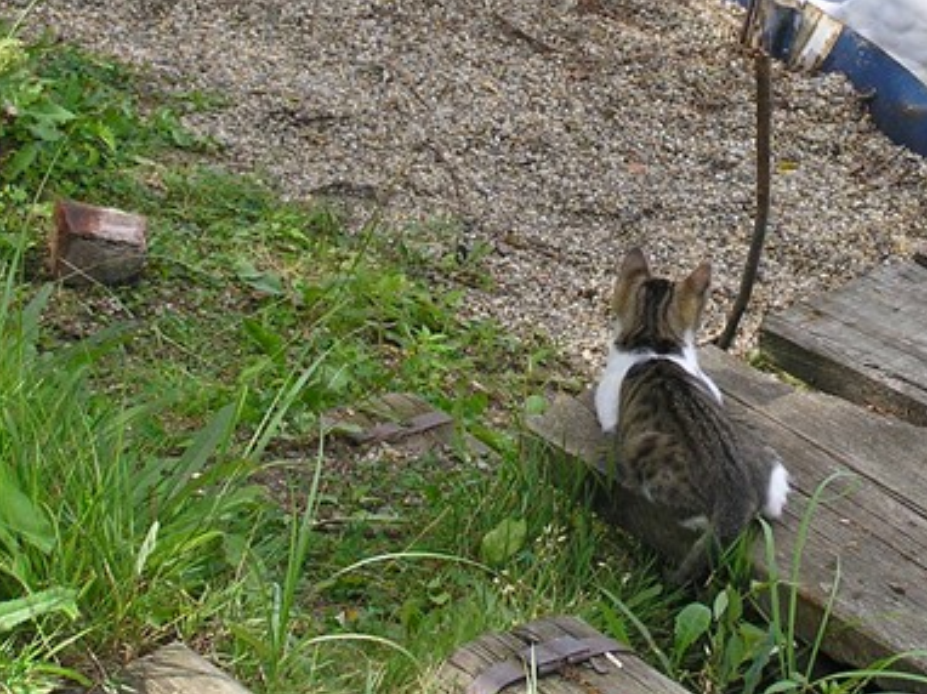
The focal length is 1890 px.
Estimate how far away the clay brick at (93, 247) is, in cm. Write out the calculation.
Opposite edges: (50, 242), (147, 242)
Physical size ≈ 21.1 cm
Size in the image = 147 − 50 = 97 px
Distance = focal length × physical size / size in the image = 1890 × 21.1 / 97 = 411.1 cm
